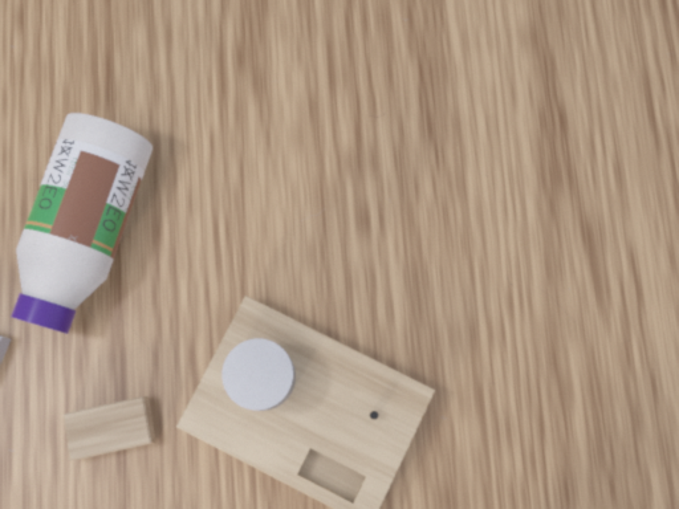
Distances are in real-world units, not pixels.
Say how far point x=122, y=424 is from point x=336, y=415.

113 mm

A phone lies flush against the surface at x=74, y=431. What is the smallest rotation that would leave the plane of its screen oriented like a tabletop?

1 degree

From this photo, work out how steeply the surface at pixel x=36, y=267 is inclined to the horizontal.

30 degrees

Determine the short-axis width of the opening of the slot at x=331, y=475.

15 mm

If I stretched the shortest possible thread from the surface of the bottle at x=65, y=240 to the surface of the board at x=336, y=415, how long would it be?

70 mm

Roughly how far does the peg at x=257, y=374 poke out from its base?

28 mm

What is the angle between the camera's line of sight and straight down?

11 degrees

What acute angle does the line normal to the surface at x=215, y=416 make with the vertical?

0 degrees

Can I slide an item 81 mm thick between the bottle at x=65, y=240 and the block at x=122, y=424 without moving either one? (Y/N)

N

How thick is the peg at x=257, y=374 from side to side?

35 mm

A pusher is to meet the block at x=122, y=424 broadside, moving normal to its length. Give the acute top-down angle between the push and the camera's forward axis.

12 degrees

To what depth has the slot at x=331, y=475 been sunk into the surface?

10 mm

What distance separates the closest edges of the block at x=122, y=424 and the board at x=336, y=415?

15 mm

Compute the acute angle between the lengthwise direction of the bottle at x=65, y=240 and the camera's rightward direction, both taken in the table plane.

74 degrees

